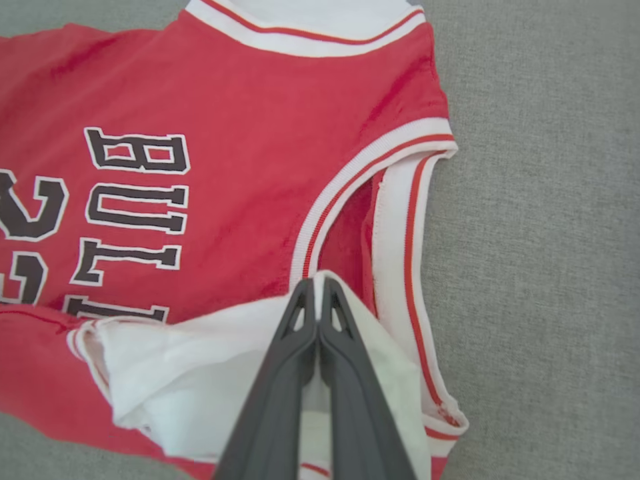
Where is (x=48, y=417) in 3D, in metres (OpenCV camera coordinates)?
(-0.127, 0.083, 0.150)

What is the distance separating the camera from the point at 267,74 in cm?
18.6

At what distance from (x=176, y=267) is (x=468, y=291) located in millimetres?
143

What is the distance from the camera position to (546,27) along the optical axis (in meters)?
0.20

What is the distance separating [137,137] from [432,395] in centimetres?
20.2

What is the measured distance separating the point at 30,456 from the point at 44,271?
96mm

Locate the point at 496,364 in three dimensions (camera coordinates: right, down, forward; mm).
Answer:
(80, 56, 148)

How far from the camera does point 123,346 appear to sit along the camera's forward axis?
116mm

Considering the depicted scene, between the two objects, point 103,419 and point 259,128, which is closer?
point 103,419

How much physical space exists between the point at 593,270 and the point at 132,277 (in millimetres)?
227

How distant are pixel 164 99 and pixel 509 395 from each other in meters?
0.24

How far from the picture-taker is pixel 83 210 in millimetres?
182

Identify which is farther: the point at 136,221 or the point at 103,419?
the point at 136,221

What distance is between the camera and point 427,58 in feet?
0.57

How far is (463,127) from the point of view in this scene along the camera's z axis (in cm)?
17.8

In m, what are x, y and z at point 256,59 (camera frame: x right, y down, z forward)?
(-0.037, -0.104, 0.190)

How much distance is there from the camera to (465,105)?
0.597 ft

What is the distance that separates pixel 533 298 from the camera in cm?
15.2

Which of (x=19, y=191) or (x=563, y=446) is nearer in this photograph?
(x=563, y=446)

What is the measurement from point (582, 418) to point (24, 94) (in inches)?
13.87

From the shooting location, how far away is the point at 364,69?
180 mm
